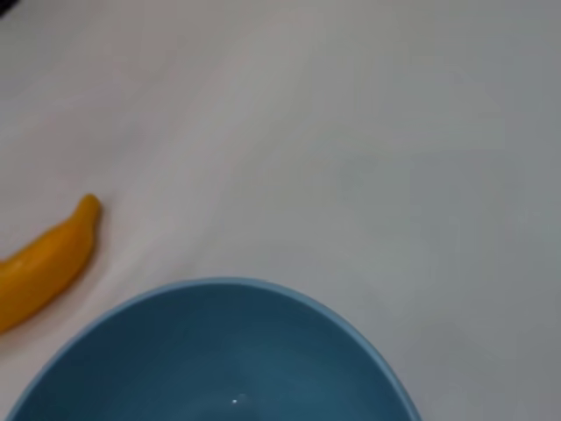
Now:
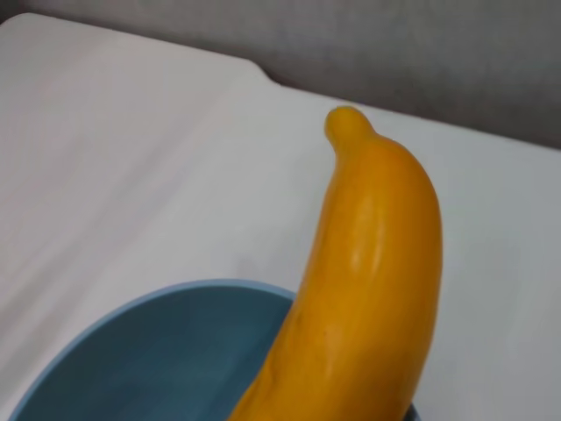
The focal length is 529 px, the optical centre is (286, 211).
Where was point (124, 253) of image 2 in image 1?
[161, 152]
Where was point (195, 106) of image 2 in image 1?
[224, 22]
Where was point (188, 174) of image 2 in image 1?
[219, 78]
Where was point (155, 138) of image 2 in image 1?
[186, 54]
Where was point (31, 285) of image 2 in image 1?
[74, 191]
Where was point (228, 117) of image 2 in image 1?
[256, 25]
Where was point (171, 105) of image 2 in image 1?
[200, 26]
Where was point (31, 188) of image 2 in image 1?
[73, 114]
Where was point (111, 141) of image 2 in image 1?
[145, 64]
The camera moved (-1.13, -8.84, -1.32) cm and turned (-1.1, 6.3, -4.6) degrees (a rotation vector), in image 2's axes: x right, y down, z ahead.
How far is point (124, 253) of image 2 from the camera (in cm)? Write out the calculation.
In image 1: (161, 152)
Lens distortion: small
Corrected for the turn = (161, 152) rotated by (1.1, -6.3, 4.6) degrees = (103, 127)
Disparity in y = 127 - 253 = -126 px
Pixels from centre = 127 - 211 = -84 px
Depth = (focal length * move down - pixels from centre * move ahead) / disparity = (529 * (-8.84) - (-84) * (-1.32)) / (-126) = (-4676.36 - 110.88) / (-126) = -4787.24 / (-126) = 38.0 cm
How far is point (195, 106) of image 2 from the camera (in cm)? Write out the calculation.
In image 1: (224, 22)
Lens distortion: small
Corrected for the turn = (224, 22) rotated by (1.1, -6.3, 4.6) degrees = (180, 0)
Disparity in y = 0 - 106 = -106 px
Pixels from centre = 0 - 211 = -211 px
Depth = (focal length * move down - pixels from centre * move ahead) / disparity = (529 * (-8.84) - (-211) * (-1.32)) / (-106) = (-4676.36 - 278.52) / (-106) = -4954.88 / (-106) = 46.7 cm
